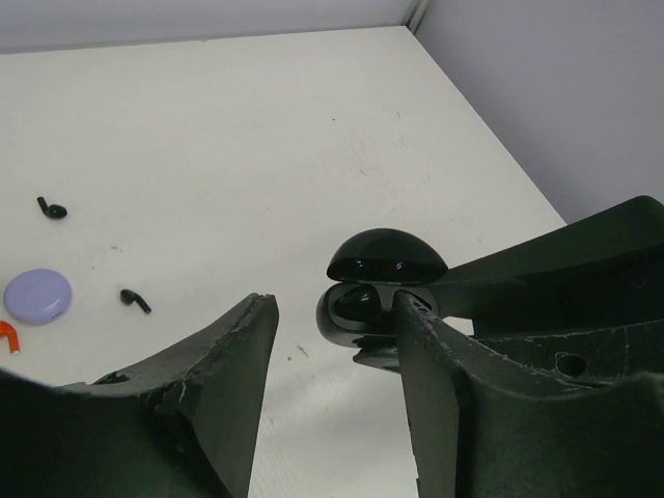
Q1. Along the viewing direction, how far away is the spot at (496, 309), in millimeters?
A1. It's about 191 mm away.

Q2. What is the distance between the camera and the spot at (84, 417), in millimeters?
A2. It's about 45 mm away.

Q3. What is the depth value of the spot at (114, 230), in millimeters?
A3. Around 414 mm.

